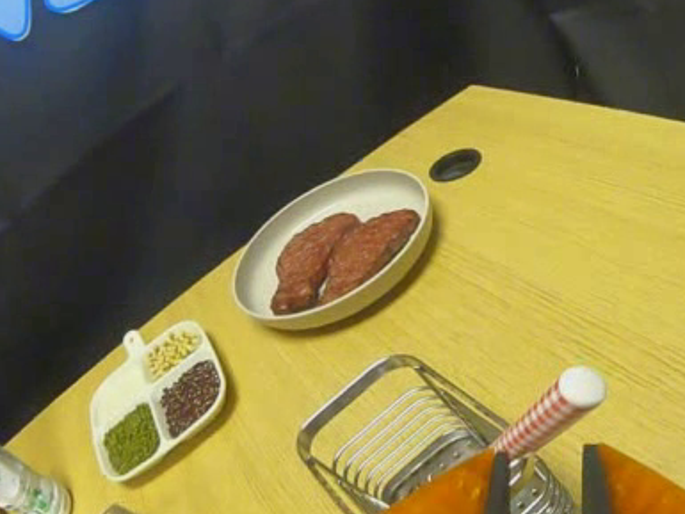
* **dist the surface at (226,8) to the meat @ (314,255):** 445 millimetres.
* **distant one of the meat @ (314,255), the surface at (664,433):** The meat @ (314,255).
* **farther item, the surface at (303,281) vs the surface at (226,8):** The surface at (226,8).
* **the surface at (143,128) depth from viewpoint:** 695 millimetres.
* **nearer the camera, the surface at (145,226) or the surface at (353,278):** The surface at (353,278).
